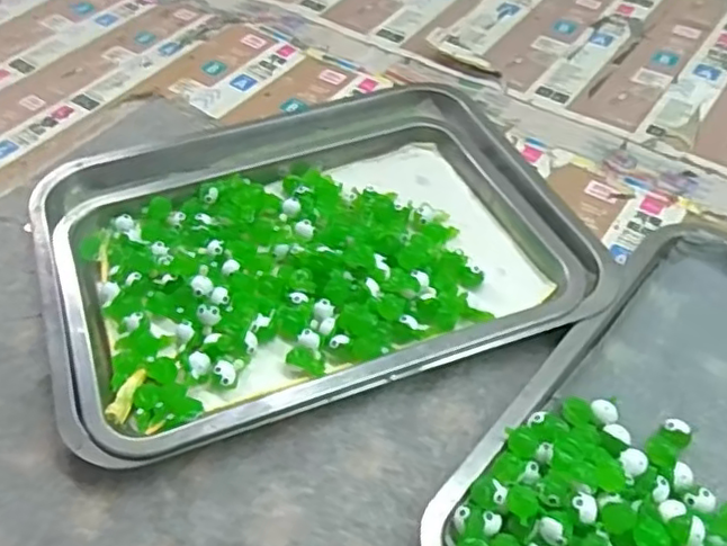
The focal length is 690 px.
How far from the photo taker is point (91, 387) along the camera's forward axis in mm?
374

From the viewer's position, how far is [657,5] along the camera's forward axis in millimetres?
703

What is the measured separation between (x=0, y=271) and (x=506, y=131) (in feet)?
1.31

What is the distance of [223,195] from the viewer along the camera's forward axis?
0.49 m

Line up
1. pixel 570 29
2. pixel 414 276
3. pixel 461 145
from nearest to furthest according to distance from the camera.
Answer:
pixel 414 276, pixel 461 145, pixel 570 29

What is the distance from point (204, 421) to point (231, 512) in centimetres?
4.9

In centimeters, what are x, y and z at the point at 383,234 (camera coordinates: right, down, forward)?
(1.2, -2.5, 45.6)

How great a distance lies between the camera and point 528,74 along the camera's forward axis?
624mm

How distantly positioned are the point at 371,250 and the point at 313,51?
0.28 m

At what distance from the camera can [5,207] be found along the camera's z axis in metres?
0.50

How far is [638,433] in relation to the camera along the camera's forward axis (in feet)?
1.28

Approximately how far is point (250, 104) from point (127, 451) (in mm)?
341

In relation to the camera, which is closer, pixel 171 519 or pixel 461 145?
pixel 171 519

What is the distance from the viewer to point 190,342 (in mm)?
411

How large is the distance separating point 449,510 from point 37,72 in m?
0.54

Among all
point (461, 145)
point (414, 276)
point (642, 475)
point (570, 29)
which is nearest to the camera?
point (642, 475)

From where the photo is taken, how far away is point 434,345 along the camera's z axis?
16.01 inches

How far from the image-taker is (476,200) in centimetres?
50.7

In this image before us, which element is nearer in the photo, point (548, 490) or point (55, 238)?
point (548, 490)

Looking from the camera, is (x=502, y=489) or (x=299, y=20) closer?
(x=502, y=489)

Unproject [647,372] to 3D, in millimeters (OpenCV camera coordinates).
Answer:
(166, 58, 424)

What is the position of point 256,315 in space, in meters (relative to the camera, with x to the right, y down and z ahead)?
(-0.067, 0.026, 0.423)

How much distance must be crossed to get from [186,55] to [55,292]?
0.31 meters
